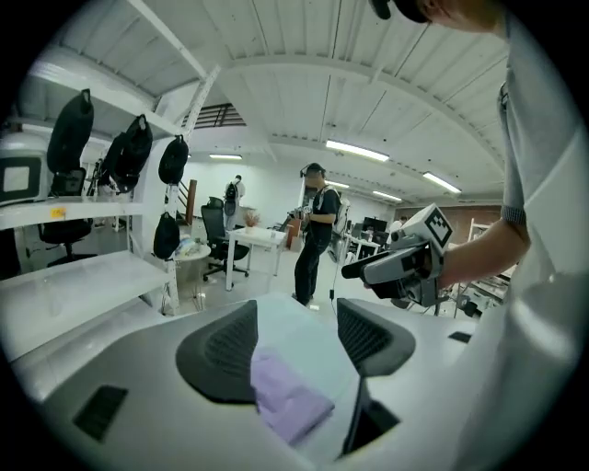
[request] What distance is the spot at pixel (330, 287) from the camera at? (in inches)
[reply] Looking through the camera, the spot at pixel (330, 287) is about 90.5 in away.
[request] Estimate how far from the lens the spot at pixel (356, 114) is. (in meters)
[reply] The spot at pixel (356, 114) has a depth from the camera of 1.704 m.
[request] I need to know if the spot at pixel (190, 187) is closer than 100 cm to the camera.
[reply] No.
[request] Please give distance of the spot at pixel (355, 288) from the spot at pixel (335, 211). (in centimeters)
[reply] Between the spot at pixel (355, 288) and the spot at pixel (335, 211), the distance is 180.5 cm.
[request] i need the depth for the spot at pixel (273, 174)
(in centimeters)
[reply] The spot at pixel (273, 174) has a depth from the camera of 426.5 cm.
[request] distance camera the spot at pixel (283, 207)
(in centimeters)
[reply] From the lens, the spot at pixel (283, 207) is about 440.9 cm away.
